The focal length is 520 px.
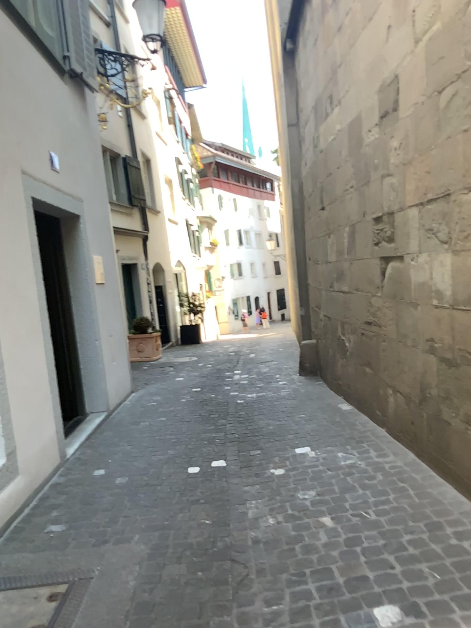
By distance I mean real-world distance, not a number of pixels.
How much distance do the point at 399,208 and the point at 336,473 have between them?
177 centimetres

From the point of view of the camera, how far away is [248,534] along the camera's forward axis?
2.71 metres

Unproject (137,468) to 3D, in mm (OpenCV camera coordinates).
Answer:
(-731, 1154, 3854)

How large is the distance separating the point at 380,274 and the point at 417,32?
1604mm

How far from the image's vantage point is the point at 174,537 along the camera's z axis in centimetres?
275

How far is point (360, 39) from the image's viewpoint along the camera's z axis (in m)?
3.98

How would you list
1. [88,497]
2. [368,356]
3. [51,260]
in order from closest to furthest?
[88,497], [368,356], [51,260]

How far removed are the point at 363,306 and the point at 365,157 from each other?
1.20 m

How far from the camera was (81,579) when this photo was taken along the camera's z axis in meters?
2.41

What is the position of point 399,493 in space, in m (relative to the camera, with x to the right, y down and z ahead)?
(0.92, 1.02, 2.94)

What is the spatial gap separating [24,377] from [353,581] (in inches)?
95.5

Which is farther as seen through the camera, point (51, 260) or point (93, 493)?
point (51, 260)

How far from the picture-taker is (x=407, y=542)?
95.7 inches

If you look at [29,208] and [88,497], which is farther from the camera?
[29,208]

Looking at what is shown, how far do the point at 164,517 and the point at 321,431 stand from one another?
1.72 m

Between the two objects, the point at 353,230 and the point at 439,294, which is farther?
the point at 353,230

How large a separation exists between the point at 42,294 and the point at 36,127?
1446mm

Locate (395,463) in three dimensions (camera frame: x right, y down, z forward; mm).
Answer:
(1028, 982, 3387)

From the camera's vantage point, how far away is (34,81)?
4.33 m

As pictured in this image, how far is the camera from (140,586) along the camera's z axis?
7.61 feet

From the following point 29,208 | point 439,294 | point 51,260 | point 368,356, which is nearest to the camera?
point 439,294

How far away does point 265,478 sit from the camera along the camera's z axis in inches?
136

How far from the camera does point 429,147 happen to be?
294 cm
